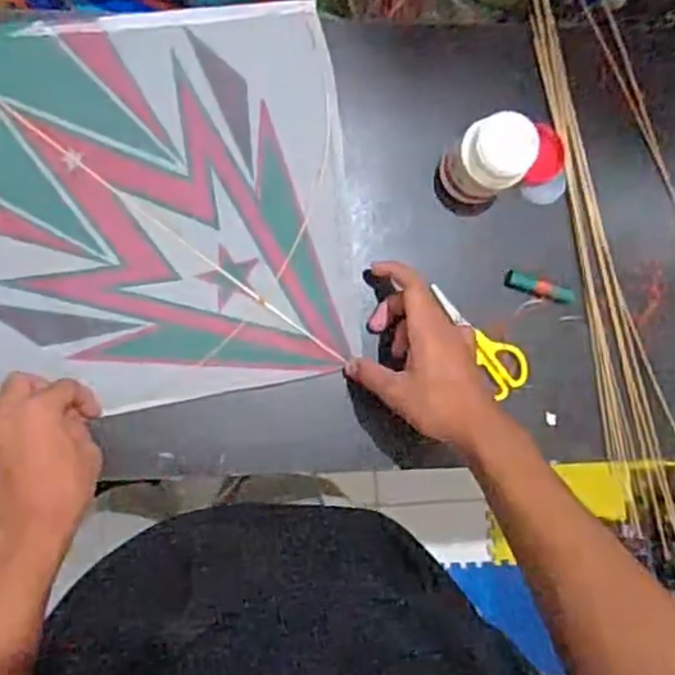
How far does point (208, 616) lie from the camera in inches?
18.34

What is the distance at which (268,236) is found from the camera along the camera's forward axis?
651 mm

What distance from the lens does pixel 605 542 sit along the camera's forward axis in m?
0.483

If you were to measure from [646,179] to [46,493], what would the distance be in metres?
0.581

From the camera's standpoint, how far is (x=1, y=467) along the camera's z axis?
50.8 cm

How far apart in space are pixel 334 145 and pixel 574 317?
26.6cm

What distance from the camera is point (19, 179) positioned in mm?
614

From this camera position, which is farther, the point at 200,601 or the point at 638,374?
the point at 638,374

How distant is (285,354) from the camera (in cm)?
65.1

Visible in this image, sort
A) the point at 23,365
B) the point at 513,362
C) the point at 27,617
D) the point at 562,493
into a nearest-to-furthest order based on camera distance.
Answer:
the point at 27,617 < the point at 562,493 < the point at 23,365 < the point at 513,362

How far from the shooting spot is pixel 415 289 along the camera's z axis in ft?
2.064

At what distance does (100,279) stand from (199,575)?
0.271m

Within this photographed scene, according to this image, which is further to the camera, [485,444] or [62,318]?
[62,318]

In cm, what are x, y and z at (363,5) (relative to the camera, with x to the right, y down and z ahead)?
(3.7, -52.4, 121.7)

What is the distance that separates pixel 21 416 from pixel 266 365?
20.9cm

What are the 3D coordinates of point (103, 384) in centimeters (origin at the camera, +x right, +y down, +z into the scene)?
(-19.7, 3.9, 61.7)

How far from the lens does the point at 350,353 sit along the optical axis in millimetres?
658

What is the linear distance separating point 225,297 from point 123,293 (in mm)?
86

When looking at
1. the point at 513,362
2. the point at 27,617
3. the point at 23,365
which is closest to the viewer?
the point at 27,617

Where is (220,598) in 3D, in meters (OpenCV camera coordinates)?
(-0.076, 0.167, 0.477)

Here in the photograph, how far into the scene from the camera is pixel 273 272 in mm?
649

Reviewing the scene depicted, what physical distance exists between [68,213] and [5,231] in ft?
0.175
